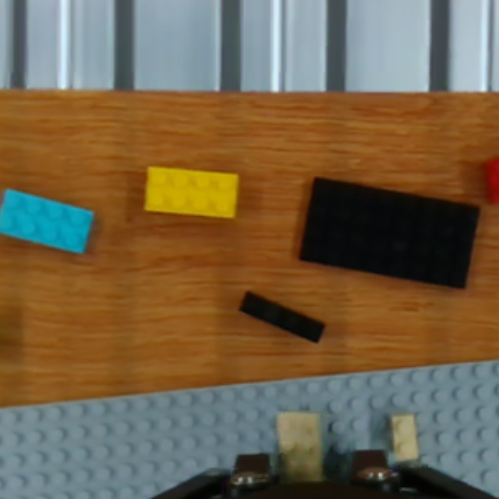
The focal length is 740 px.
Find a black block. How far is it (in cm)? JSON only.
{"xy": [381, 231], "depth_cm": 27.8}
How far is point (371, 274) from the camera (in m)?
0.284
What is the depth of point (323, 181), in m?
0.278
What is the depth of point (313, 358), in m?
0.283
